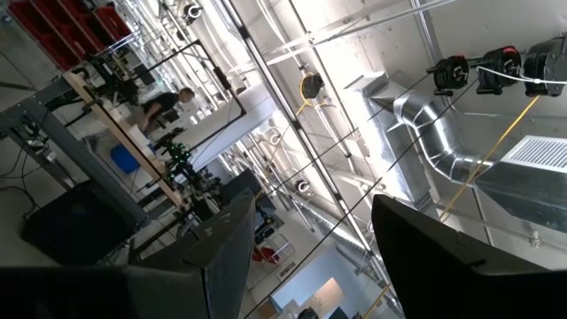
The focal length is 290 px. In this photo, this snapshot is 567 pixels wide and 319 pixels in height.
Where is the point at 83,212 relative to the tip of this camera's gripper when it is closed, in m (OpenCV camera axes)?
(-1.390, 0.321, 1.832)

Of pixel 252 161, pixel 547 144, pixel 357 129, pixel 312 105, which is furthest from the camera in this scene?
pixel 252 161

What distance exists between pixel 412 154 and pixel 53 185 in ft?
11.112

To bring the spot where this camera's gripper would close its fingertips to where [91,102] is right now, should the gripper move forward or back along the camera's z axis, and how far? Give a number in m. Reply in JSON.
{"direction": "forward", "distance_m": 1.841}

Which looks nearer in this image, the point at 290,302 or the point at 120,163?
the point at 120,163

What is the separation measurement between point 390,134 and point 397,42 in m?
0.881

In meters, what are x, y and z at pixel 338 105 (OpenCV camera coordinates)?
(0.705, -0.751, 3.818)

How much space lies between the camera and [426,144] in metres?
2.501

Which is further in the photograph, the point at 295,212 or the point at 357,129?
the point at 295,212

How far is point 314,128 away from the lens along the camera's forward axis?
184.72 inches

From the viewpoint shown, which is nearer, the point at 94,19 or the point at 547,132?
the point at 547,132

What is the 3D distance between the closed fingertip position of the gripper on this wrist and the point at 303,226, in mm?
5688

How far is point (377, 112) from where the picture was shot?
9.222ft

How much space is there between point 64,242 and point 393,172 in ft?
10.186

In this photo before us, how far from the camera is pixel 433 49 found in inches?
89.60

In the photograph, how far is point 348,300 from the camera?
15.750 ft

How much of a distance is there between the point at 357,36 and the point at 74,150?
105.60 inches

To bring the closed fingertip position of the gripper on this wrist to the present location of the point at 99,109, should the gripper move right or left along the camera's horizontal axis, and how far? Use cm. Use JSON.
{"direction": "left", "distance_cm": 129.7}

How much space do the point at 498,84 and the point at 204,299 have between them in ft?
7.570

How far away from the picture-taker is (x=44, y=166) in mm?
2076

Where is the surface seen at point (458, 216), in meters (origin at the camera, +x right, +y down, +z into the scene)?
(2.095, 0.658, 3.455)

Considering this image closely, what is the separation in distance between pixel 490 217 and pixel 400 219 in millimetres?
3706

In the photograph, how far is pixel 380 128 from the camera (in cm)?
291.5

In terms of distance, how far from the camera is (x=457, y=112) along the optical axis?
2.581m

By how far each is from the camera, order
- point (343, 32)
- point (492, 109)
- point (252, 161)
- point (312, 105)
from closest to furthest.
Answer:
point (492, 109) → point (343, 32) → point (312, 105) → point (252, 161)

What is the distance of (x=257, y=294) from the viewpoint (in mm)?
4980

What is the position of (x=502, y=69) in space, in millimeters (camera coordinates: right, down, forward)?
(1355, -579, 1771)
